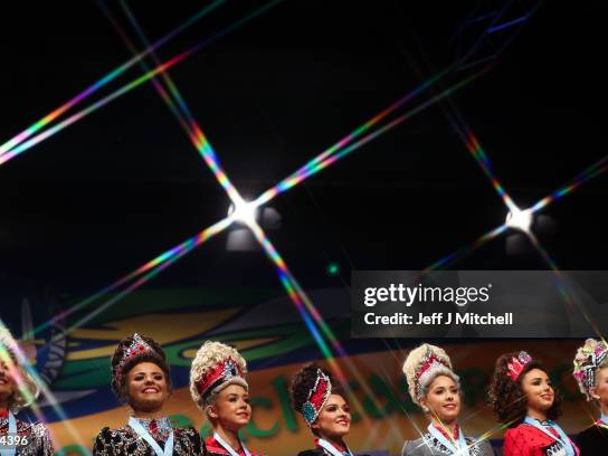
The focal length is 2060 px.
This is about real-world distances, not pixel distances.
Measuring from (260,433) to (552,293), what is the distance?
2123 mm

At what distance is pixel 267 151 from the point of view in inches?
517

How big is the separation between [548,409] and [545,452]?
1.40 feet

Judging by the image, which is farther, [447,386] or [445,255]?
[445,255]

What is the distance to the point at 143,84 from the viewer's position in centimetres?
1221

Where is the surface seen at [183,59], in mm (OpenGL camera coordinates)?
(-692, 969, -11886)

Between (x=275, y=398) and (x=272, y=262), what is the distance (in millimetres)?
900

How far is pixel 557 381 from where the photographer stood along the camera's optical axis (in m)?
13.5

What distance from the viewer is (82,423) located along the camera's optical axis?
43.7 feet

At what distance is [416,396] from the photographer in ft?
35.1

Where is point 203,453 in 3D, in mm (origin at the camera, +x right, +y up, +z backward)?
(-450, -1013, -9286)

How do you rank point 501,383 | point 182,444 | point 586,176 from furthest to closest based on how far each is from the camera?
point 586,176, point 501,383, point 182,444

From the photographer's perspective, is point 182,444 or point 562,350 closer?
point 182,444

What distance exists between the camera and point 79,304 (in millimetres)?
13467

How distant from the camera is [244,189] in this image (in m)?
13.4

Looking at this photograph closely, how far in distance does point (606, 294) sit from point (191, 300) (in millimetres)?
2724

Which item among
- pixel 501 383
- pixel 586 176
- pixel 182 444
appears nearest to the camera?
pixel 182 444

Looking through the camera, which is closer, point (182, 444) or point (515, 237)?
point (182, 444)

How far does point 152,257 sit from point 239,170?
2.83ft

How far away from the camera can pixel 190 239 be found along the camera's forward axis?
13612mm

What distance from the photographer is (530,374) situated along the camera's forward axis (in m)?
10.9

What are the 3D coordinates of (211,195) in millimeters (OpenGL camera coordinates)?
(-609, 218, -13629)

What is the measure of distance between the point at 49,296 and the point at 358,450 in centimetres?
224
